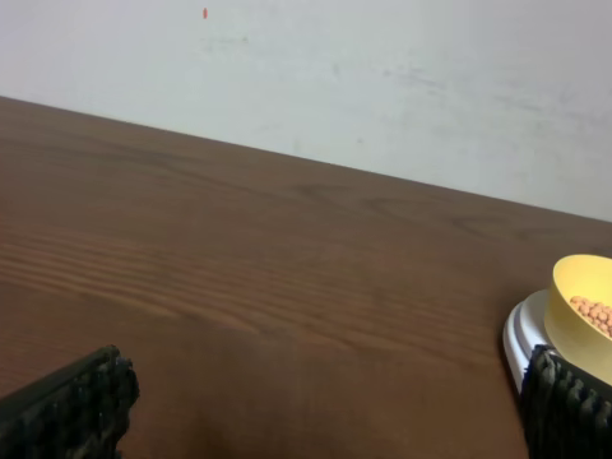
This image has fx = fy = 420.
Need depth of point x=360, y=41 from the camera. 525 mm
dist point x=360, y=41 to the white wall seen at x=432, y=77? 107 mm
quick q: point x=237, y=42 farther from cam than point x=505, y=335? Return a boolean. true
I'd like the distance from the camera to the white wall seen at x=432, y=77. 538 mm
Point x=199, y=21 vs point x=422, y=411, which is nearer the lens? point x=422, y=411
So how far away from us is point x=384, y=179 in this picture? 570 mm
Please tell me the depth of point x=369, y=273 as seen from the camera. 386 mm
